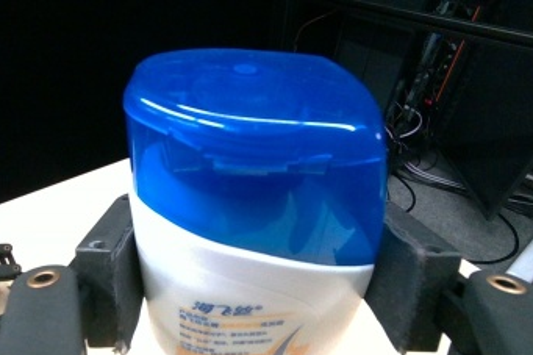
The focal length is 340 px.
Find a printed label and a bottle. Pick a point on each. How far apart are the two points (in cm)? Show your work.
Printed label: at (238, 340), depth ≈ 7.4 cm
Bottle: at (257, 285), depth ≈ 6.7 cm
Gap across the image ≈ 1.4 cm
Depth gap = 7.4 - 6.7 = 0.7 cm
Straight-line distance = sqrt(gap across the image^2 + depth gap^2) = sqrt(1.4^2 + 0.7^2) = 1.6 cm
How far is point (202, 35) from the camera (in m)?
1.007
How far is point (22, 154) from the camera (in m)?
0.840
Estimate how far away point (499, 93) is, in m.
1.230
